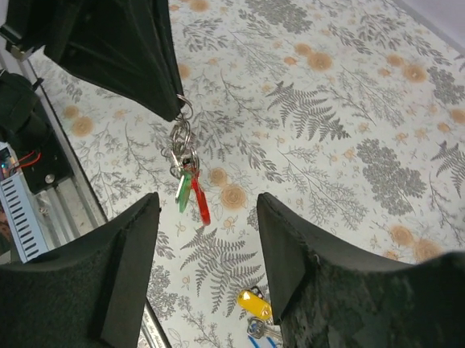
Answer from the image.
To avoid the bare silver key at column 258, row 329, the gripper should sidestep left.
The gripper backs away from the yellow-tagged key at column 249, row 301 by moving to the left.
